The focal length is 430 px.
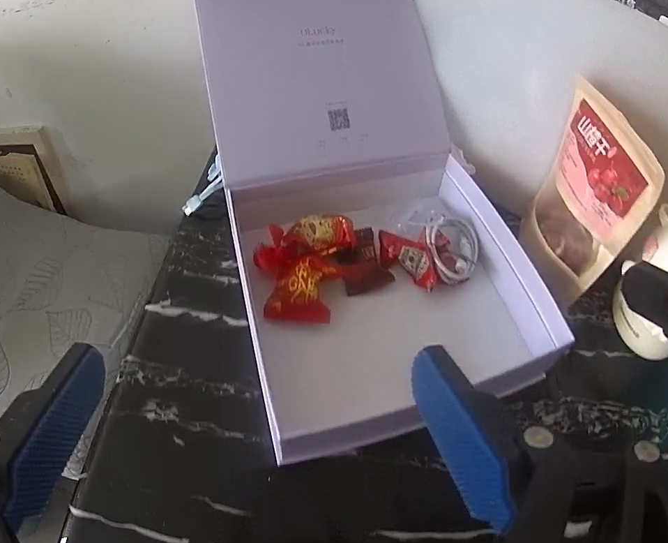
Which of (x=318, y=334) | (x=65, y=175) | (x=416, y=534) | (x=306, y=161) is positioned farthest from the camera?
(x=65, y=175)

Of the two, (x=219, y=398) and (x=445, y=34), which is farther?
(x=445, y=34)

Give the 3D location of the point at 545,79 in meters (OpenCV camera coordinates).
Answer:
(0.202, -0.165, 0.331)

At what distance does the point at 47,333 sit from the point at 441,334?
63.5cm

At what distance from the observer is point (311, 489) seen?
0.267 m

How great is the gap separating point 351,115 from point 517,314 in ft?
0.757

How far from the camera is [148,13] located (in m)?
0.506

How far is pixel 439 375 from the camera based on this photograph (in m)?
0.103

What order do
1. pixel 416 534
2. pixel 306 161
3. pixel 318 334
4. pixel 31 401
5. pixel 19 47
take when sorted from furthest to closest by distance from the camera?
pixel 19 47 → pixel 306 161 → pixel 318 334 → pixel 416 534 → pixel 31 401

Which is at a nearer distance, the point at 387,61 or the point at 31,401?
the point at 31,401

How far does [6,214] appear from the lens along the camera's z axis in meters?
0.677

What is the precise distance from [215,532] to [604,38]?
1.599 feet

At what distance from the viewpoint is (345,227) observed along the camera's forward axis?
1.191 feet

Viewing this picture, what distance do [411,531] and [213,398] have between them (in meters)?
0.175

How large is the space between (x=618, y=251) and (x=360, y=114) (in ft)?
0.840

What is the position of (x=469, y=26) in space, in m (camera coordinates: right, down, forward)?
(0.143, -0.230, 0.356)

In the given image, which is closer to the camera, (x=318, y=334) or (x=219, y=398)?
(x=219, y=398)

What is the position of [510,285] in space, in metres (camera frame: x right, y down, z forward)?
(0.154, 0.015, 0.351)

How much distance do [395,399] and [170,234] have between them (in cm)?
72.4

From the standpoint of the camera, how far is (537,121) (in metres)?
0.356

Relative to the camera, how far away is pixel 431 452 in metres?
0.287

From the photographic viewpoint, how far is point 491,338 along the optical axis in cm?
34.4

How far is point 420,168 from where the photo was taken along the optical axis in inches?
15.97
